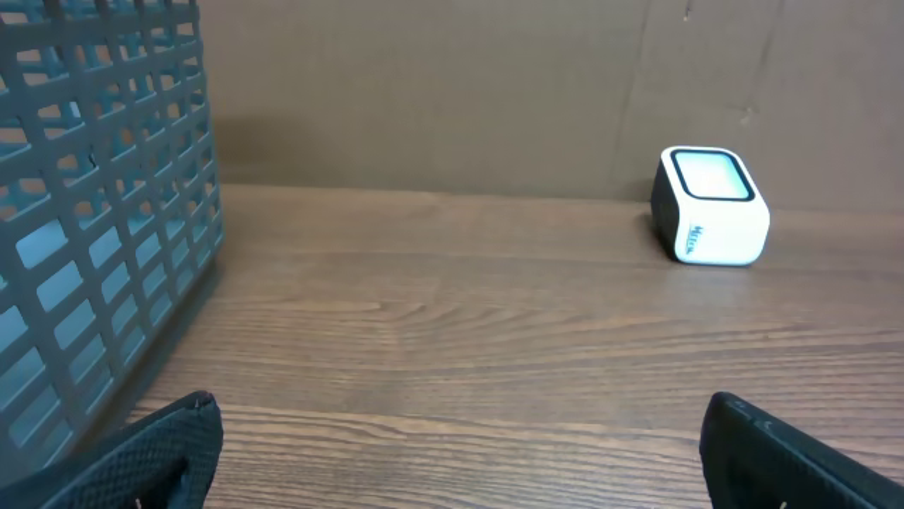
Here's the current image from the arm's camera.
1. Side offset from my fingertips to the grey basket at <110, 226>, in centimetres? A rough figure will do.
left by 19 centimetres
2. Estimate depth: the grey basket. I need it in centimetres. A rough figure will do.
25 centimetres
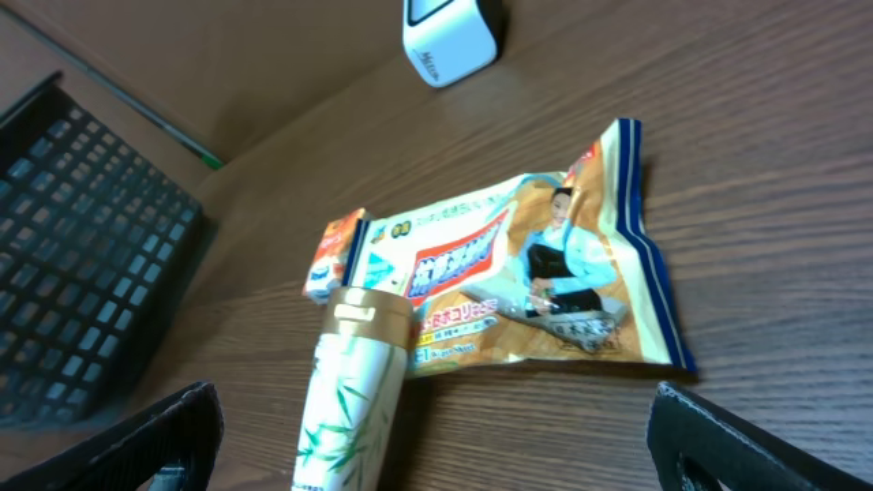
3. Side offset from my fingertips to the packet at <523, 263>, in centimetres? A rough figure will do.
right by 4 centimetres
4. Estimate depth: the packet at <523, 263>. I need it in centimetres. A rough figure will do.
21 centimetres
